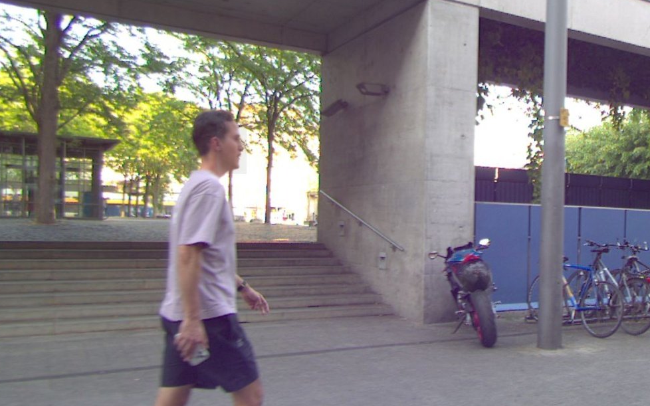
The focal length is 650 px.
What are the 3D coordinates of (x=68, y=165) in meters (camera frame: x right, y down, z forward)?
(-16.28, -2.30, 46.91)

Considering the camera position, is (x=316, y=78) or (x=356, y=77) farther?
(x=316, y=78)

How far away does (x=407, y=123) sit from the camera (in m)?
8.92

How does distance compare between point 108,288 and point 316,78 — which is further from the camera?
point 316,78

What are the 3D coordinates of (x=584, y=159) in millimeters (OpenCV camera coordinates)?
(14925, -2511, 35930)

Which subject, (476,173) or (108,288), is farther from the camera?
(476,173)

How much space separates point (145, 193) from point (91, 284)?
254 inches

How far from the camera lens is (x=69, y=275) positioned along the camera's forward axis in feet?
30.5

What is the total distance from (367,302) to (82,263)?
3.86 m

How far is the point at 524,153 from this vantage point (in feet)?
35.5

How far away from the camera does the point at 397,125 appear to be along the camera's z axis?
926 cm

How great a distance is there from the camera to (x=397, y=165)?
917 cm

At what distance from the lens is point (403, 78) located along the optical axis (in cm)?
908

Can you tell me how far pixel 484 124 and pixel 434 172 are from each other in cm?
258

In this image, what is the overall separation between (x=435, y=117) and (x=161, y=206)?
6122 mm

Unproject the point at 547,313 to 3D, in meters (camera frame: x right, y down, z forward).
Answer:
(2.44, 1.17, 6.89)

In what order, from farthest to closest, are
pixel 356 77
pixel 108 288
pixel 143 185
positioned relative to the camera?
pixel 356 77 → pixel 108 288 → pixel 143 185

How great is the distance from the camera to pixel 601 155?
35.0m

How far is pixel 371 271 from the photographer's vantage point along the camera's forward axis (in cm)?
986

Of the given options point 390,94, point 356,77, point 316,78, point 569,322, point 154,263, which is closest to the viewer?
point 154,263

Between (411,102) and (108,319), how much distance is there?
4.50m

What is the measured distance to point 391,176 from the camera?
929cm

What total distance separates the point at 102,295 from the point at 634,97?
12.5 meters
